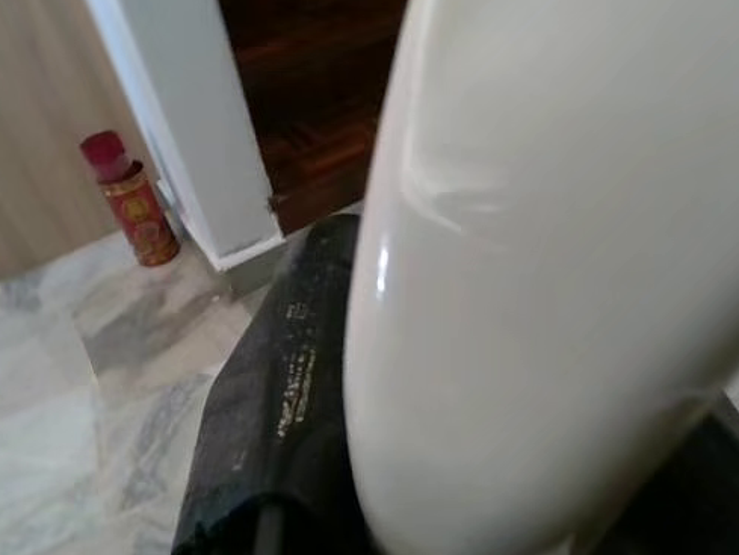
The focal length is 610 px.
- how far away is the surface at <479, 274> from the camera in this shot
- approx. 6.3 cm
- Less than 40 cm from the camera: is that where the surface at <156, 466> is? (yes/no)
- no
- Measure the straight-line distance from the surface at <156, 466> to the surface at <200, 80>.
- approx. 63.2 cm
